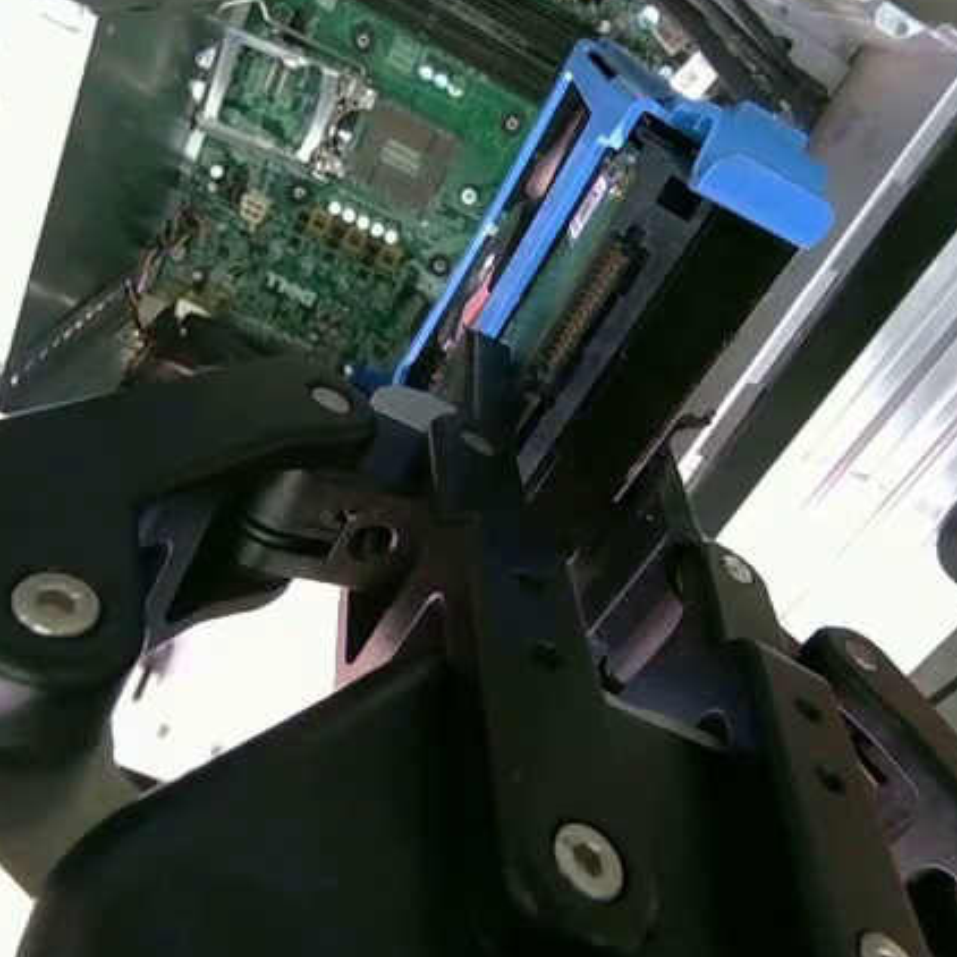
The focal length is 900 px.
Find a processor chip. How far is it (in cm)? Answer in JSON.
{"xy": [404, 157], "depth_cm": 41.5}
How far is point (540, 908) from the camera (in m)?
0.060
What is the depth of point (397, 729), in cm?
7.6
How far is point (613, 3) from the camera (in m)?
0.380
